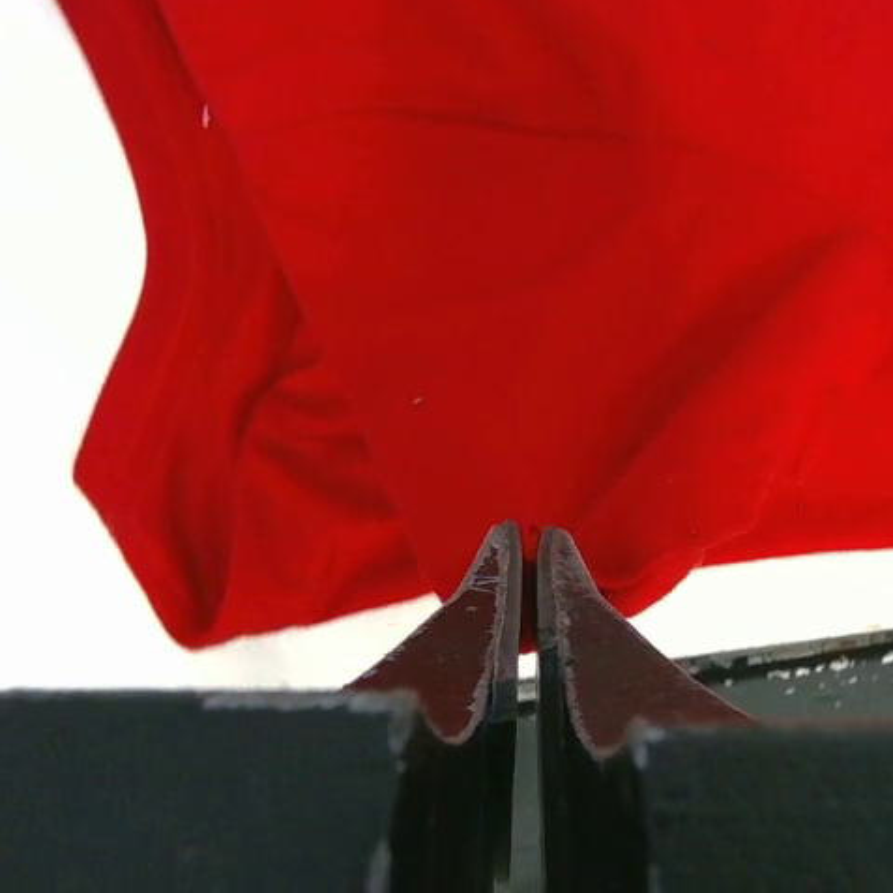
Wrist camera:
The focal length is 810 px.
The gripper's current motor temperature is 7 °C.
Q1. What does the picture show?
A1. A dark, worn two-fingered gripper is at the edge of a piece of red fabric lying on a white surface.

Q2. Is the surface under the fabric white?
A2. Yes, the surface under the fabric is white.

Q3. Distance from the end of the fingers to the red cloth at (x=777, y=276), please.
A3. 17.2 cm, roughly.

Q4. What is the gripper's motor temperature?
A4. The gripper's motor temperature is 7 °C.

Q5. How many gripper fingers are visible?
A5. Two fingers.

